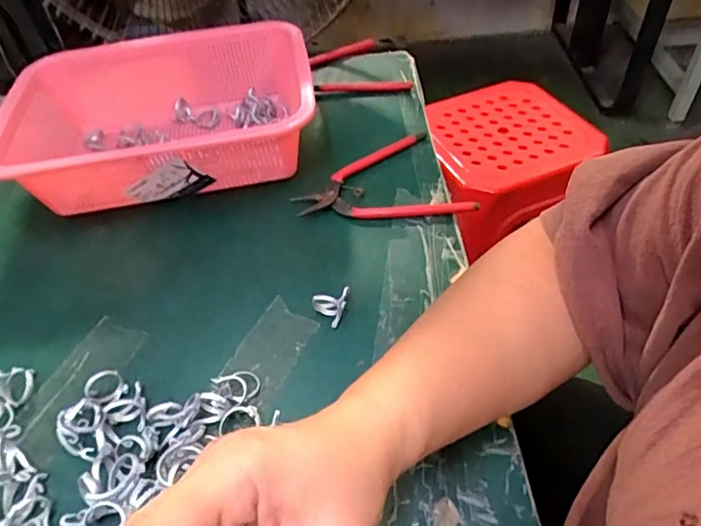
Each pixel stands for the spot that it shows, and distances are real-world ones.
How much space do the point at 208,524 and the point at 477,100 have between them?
37.92 inches

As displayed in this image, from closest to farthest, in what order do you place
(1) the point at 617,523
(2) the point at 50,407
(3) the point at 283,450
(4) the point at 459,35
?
(3) the point at 283,450
(1) the point at 617,523
(2) the point at 50,407
(4) the point at 459,35

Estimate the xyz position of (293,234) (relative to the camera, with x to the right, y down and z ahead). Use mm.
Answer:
(-46, -23, 431)

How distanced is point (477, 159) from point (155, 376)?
682 millimetres

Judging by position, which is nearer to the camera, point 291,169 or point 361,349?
point 361,349

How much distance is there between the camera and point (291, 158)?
1.492ft

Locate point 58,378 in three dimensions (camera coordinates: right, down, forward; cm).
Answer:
(-19.9, 7.9, 36.4)

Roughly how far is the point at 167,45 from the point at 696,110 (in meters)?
1.947

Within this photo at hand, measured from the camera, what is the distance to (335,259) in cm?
41.5

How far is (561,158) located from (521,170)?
0.079 meters

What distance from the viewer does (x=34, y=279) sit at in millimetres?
426

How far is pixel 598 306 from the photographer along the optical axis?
284 mm

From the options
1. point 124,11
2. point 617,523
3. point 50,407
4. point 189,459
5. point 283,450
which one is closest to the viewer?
point 283,450

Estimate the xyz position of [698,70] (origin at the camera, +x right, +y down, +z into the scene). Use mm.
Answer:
(1149, -633, 1708)

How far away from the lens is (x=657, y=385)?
0.858 ft

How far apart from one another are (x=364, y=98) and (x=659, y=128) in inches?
64.33

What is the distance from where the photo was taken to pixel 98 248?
17.07 inches

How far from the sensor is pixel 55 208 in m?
0.449

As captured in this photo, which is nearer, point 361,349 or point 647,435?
point 647,435

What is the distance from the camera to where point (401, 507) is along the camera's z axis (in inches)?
11.11

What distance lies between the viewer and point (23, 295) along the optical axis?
0.416 meters

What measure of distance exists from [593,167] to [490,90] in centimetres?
76.7
